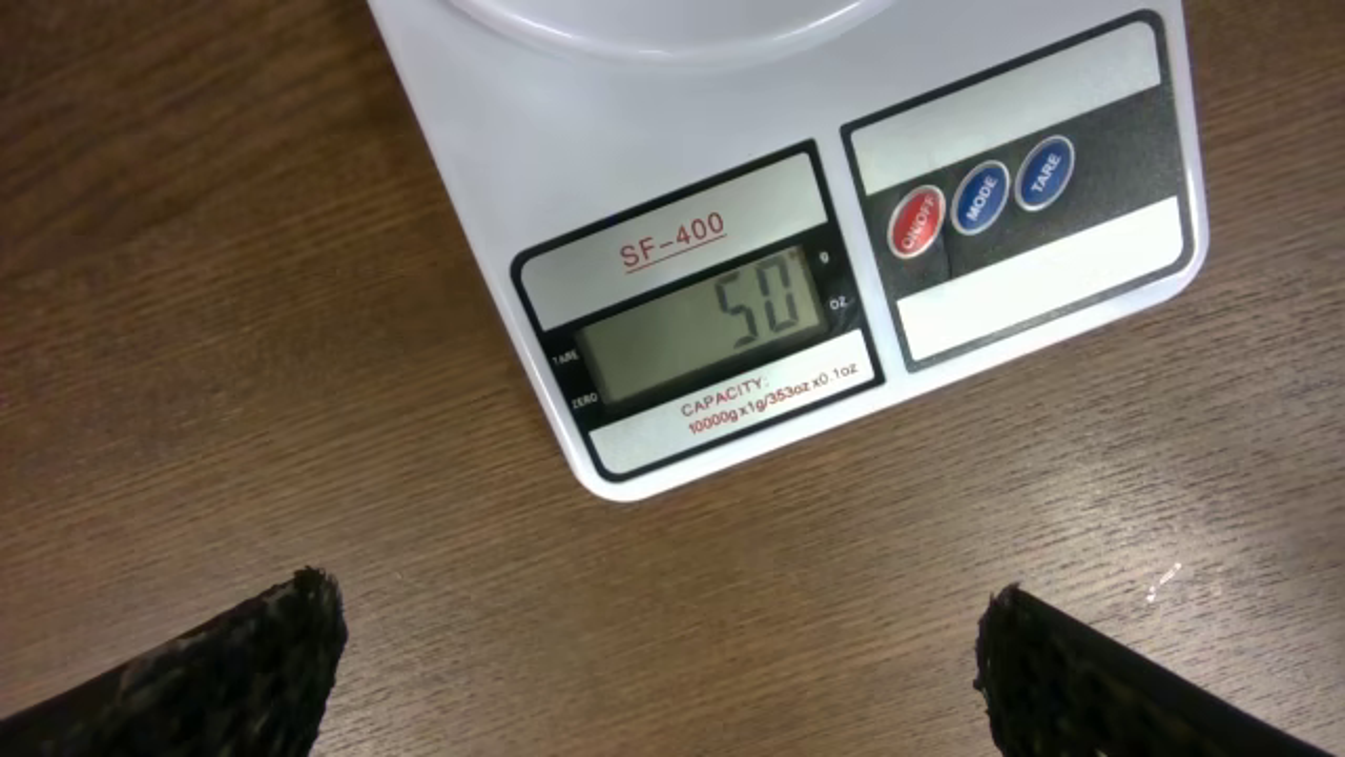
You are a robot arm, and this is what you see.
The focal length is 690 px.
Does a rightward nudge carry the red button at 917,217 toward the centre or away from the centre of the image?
Away from the centre
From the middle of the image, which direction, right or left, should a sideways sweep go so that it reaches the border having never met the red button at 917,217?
Left
